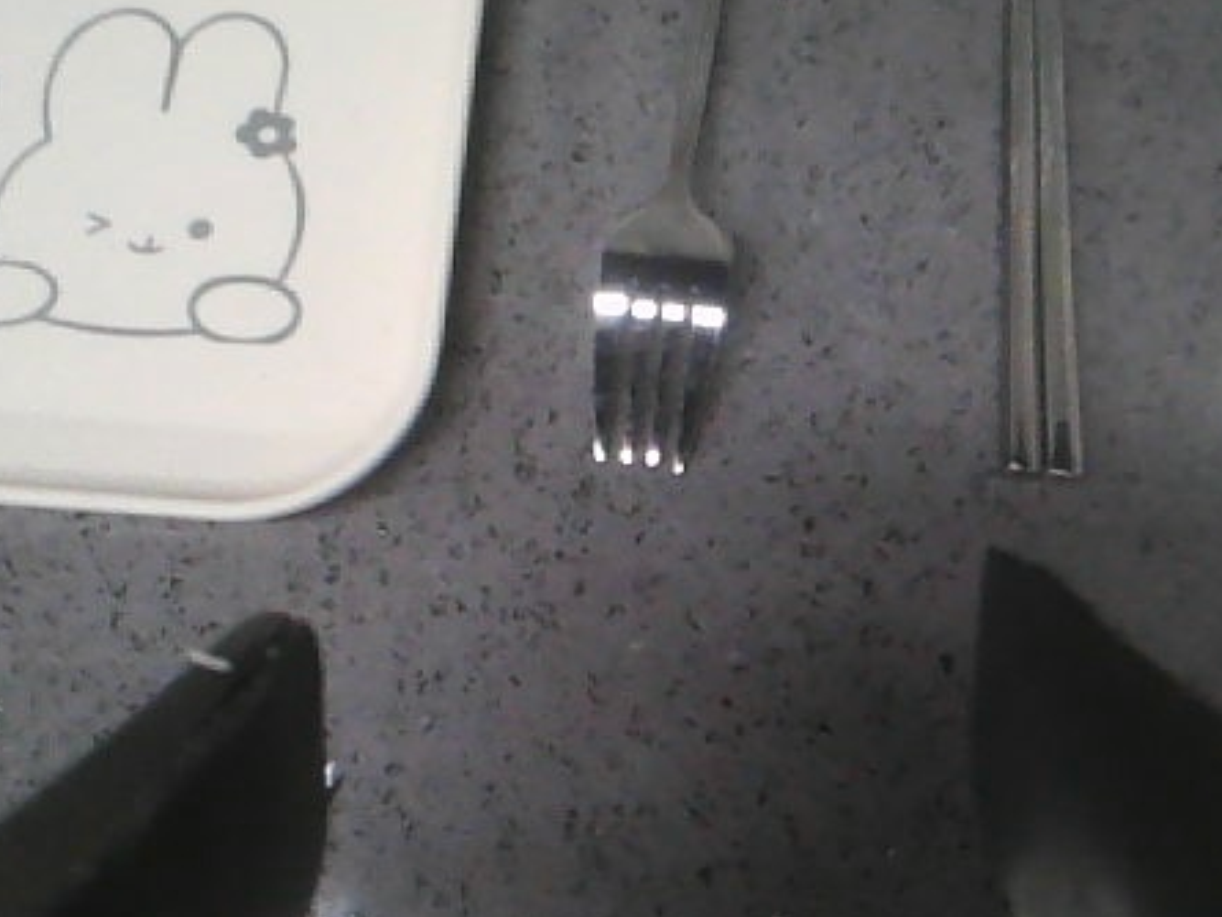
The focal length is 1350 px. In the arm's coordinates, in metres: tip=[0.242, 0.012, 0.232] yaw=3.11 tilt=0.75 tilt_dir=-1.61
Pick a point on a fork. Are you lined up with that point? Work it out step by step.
Fork: pixel (660, 306)
Where the gripper would land, going straight down: (660, 797)
Error right in the picture ≈ 0.002 m
Error up in the picture ≈ 0.088 m
Picture right, in the arm's axes = (cos(yaw), sin(yaw)) = (cos(3.11), sin(3.11)) = (-1.000, 0.032)
Picture up, in the arm's axes = (-sin(yaw), cos(yaw)) = (-0.032, -1.000)
Move = error right × picture right + error up × picture up = 0.002 × (-1.000, 0.032) + 0.088 × (-0.032, -1.000) = (-0.005, -0.088) m
New position = tip + move = (0.242, 0.012) + (-0.005, -0.088) = (0.237, -0.076) m
Length of the move = √((-0.005)² + (-0.088)²) = 0.088 m
Lined up (within 0.02 m)? 0.088 ≥ 0.02, so no
